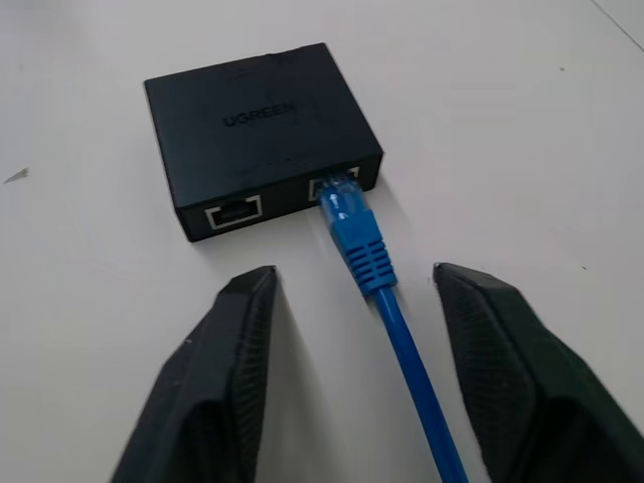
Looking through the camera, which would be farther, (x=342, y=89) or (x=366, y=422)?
(x=342, y=89)

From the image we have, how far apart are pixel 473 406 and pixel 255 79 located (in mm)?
102

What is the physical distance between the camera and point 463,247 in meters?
0.116

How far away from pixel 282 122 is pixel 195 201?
33 millimetres

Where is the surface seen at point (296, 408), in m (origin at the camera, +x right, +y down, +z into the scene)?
(-0.005, 0.040, 0.094)

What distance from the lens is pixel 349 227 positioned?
10.6 cm

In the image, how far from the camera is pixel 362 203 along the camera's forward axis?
10.9 cm

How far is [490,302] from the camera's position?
0.240 ft

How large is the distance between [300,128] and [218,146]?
2.3cm

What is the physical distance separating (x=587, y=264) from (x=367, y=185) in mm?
70

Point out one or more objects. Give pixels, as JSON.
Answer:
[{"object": "blue Ethernet cable", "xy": [364, 257]}]

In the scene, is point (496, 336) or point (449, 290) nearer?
point (496, 336)

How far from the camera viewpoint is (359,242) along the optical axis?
105 millimetres

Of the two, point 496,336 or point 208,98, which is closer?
point 496,336

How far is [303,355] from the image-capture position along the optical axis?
9.9cm

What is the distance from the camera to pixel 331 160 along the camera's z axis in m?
0.107

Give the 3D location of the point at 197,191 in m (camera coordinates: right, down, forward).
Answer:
(-0.030, -0.012, 0.100)

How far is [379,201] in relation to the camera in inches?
4.81
